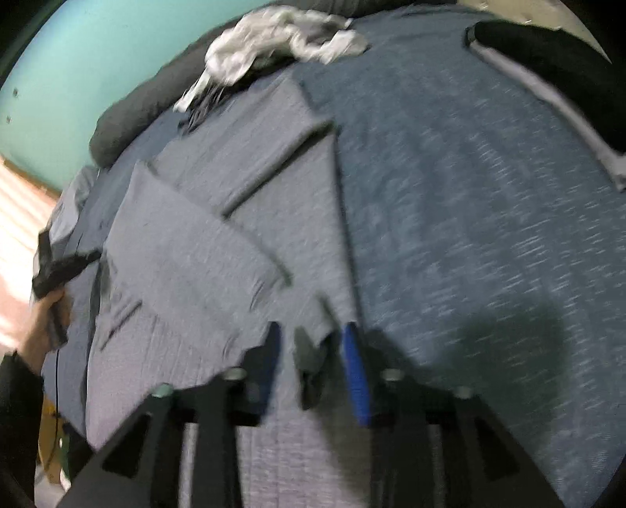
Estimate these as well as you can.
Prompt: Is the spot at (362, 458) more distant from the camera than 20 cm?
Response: No

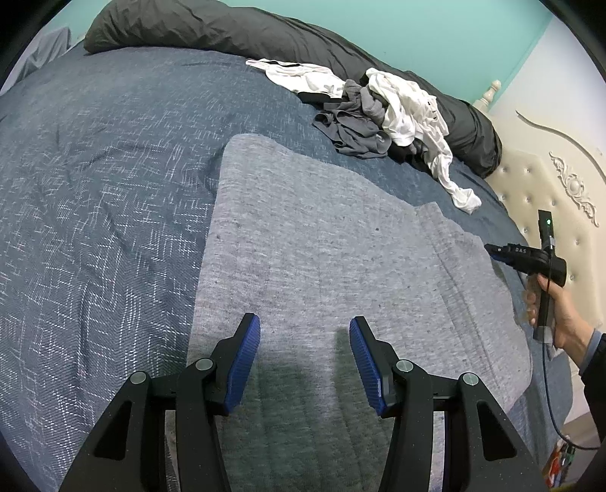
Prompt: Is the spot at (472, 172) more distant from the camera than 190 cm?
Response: No

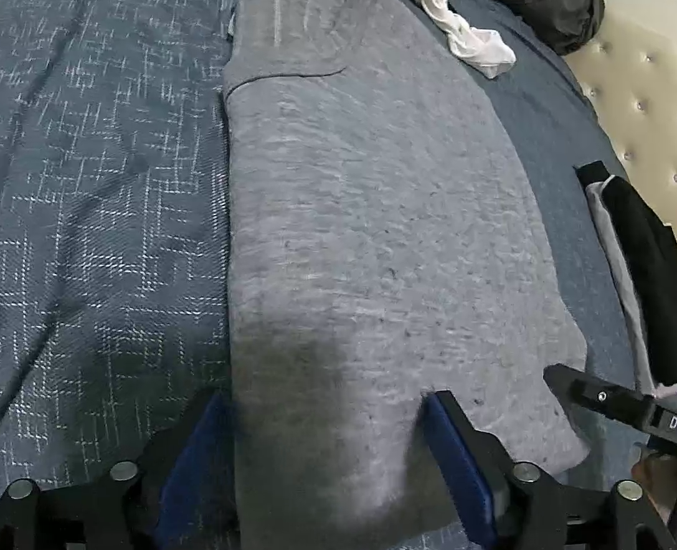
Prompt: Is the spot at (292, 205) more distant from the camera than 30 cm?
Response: No

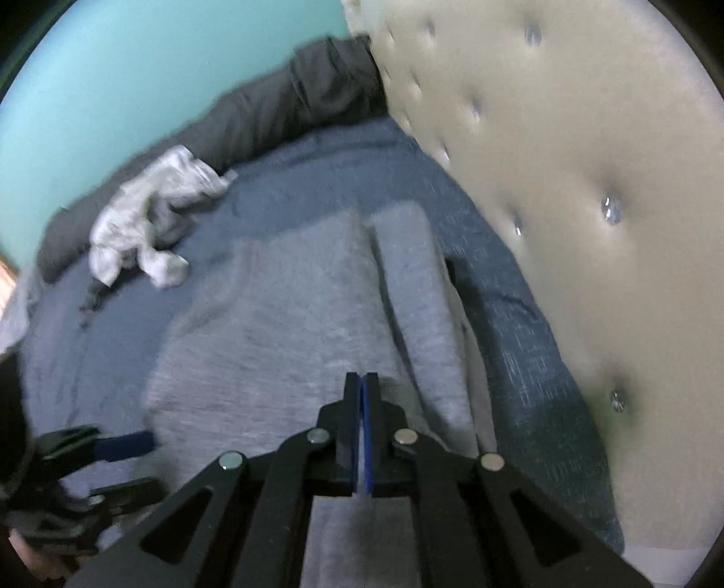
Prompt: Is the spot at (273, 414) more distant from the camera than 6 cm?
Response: Yes

